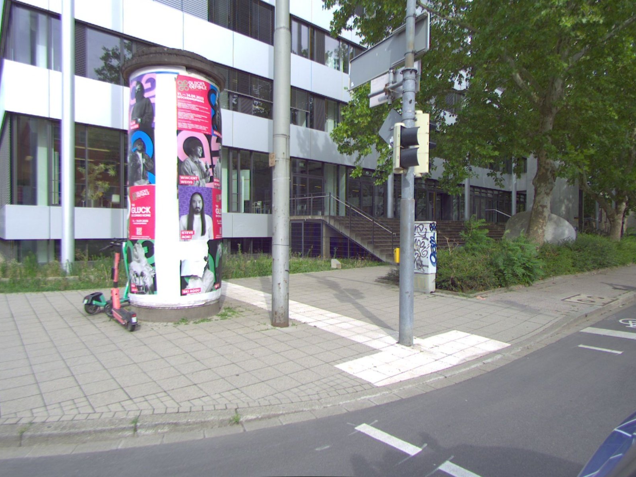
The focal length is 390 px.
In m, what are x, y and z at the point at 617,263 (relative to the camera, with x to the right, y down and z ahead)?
(12.23, 0.98, 16.39)

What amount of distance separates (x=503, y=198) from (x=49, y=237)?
4206cm

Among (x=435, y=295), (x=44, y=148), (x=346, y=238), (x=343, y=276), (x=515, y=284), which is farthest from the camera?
(x=346, y=238)

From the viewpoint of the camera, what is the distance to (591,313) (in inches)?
295

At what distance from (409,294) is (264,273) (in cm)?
429

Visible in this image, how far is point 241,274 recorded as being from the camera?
1092cm

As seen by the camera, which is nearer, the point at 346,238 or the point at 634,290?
the point at 634,290

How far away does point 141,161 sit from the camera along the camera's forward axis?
5.99 metres

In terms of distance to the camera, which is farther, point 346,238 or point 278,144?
point 346,238

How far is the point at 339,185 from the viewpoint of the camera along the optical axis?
24.2 m

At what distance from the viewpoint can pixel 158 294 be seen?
238 inches

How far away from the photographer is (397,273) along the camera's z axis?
34.2 ft

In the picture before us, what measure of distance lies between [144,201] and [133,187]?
0.32 meters

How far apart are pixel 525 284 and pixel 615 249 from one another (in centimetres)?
847

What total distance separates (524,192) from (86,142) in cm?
4100

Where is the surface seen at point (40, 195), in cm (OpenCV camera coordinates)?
(-1054, -157, 1476)

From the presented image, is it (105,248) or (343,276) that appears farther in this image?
(343,276)

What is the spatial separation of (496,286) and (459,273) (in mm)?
1275

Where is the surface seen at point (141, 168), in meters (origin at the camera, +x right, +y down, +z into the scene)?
(-2.72, -1.03, 6.00)

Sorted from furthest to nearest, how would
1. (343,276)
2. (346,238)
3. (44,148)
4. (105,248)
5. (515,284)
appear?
(346,238) → (44,148) → (343,276) → (515,284) → (105,248)

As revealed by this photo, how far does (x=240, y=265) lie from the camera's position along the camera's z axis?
13.1 m

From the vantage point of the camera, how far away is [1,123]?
15.1 metres

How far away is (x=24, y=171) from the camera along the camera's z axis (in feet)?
66.8
